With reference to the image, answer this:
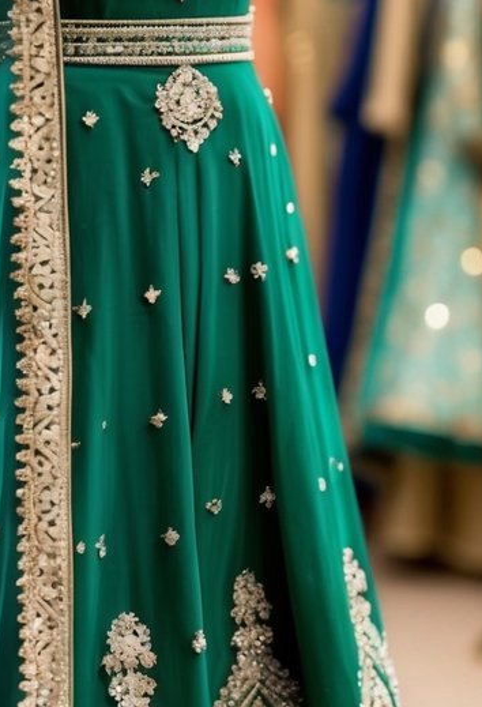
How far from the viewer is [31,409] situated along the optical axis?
70.9 inches

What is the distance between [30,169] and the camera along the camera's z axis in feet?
5.95

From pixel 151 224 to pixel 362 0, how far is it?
9.80ft

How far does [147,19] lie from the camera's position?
6.17 feet

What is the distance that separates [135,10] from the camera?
1875 millimetres

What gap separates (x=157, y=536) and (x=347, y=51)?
3035 mm

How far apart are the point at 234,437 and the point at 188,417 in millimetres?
71

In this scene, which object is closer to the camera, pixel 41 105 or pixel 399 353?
pixel 41 105

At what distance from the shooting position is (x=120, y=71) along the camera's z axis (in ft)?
6.15

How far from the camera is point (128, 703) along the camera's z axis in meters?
1.85

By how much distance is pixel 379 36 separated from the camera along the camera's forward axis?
4.63m

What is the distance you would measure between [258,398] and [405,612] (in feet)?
8.91

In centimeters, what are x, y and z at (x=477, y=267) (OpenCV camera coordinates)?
(53, -19, 456)

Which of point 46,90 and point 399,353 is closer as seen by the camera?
point 46,90

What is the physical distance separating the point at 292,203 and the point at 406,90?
260cm

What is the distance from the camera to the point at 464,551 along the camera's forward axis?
4.88m

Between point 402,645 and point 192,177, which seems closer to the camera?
point 192,177

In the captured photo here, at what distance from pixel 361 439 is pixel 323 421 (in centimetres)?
265

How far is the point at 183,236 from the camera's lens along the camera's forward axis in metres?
1.89

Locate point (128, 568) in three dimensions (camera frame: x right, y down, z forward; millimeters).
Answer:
(-103, 196, 1871)

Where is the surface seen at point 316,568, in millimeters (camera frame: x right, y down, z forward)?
(70, 200, 1917)
